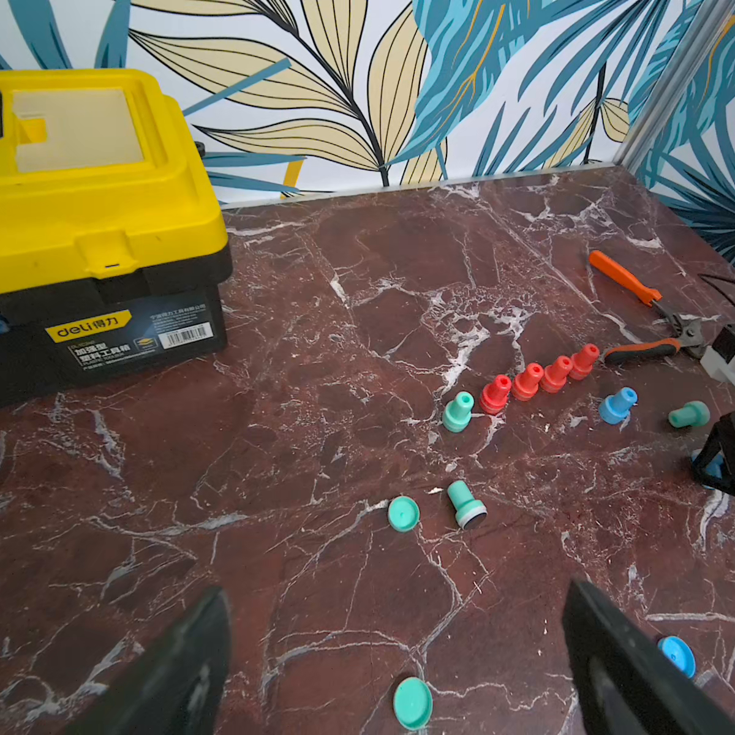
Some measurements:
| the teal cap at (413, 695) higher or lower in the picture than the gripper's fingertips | lower |
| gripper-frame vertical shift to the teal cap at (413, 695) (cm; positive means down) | 23.3 |
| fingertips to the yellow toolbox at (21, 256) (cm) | 29.1 |
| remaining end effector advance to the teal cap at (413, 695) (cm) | 9.6 |
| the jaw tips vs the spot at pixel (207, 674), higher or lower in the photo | higher |
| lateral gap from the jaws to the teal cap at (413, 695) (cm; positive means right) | 1.0 |
